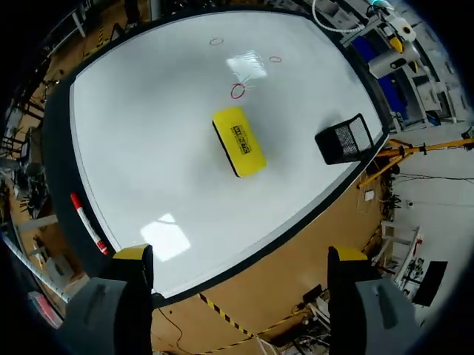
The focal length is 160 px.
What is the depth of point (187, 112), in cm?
23.5
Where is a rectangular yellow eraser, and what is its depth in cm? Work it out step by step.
Pixel: (246, 157)
Opposite edges: (224, 109), (253, 173)
Apparent span = sqrt((253 - 224)**2 + (173 - 109)**2) = 70 px
Real span ~ 10.9 cm
Distance from the camera = focal length * real span / apparent span = 160 * 10.9 / 70 = 24.9 cm
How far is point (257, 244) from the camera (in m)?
0.264
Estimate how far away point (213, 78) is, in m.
0.246
